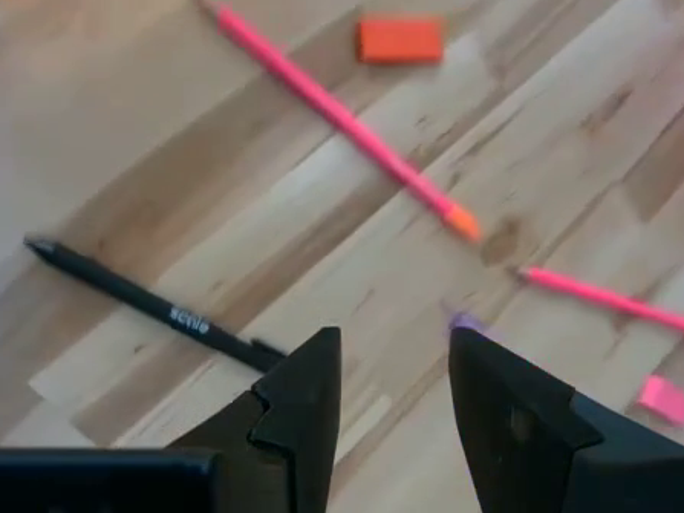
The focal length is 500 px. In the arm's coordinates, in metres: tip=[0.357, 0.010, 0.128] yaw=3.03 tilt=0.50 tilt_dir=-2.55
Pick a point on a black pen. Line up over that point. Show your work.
Black pen: at (149, 299)
Spot straight below the gripper: (267, 297)
Error right in the picture ~ -0.053 m
Error up in the picture ~ 0.002 m
Picture right, in the arm's axes = (cos(yaw), sin(yaw)) = (cos(3.03), sin(3.03)) = (-0.994, 0.111)
Picture up, in the arm's axes = (-sin(yaw), cos(yaw)) = (-0.111, -0.994)
Move = error right * picture right + error up * picture up = -0.053 * (-0.994, 0.111) + 0.002 * (-0.111, -0.994) = (0.052, -0.008) m
Target = tip + move = (0.357, 0.010) + (0.052, -0.008) = (0.409, 0.002) m
Length of the move = sqrt(0.052**2 + (-0.008)**2) = 0.053 m
Already lined up (within 0.02 m)? 0.053 >= 0.02, so no
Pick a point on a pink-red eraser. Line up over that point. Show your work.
Pink-red eraser: at (400, 42)
Spot straight below the gripper: (267, 297)
Error right in the picture ~ 0.068 m
Error up in the picture ~ 0.129 m
Picture right, in the arm's axes = (cos(yaw), sin(yaw)) = (cos(3.03), sin(3.03)) = (-0.994, 0.111)
Picture up, in the arm's axes = (-sin(yaw), cos(yaw)) = (-0.111, -0.994)
Move = error right * picture right + error up * picture up = 0.068 * (-0.994, 0.111) + 0.129 * (-0.111, -0.994) = (-0.082, -0.121) m
Target = tip + move = (0.357, 0.010) + (-0.082, -0.121) = (0.275, -0.111) m
Length of the move = sqrt((-0.082)**2 + (-0.121)**2) = 0.146 m
Already lined up (within 0.02 m)? 0.146 >= 0.02, so no
